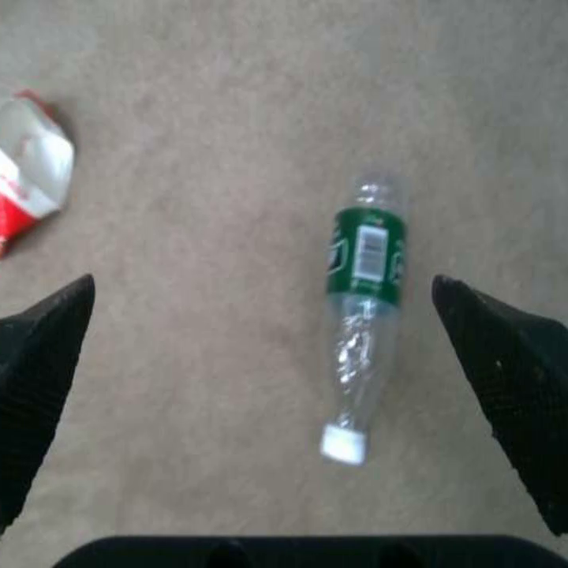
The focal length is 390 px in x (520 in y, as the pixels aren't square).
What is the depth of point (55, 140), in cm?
47.0
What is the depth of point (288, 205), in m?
0.404
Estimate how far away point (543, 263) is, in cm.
32.4
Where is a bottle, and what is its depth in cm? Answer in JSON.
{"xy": [360, 315], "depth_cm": 28.9}
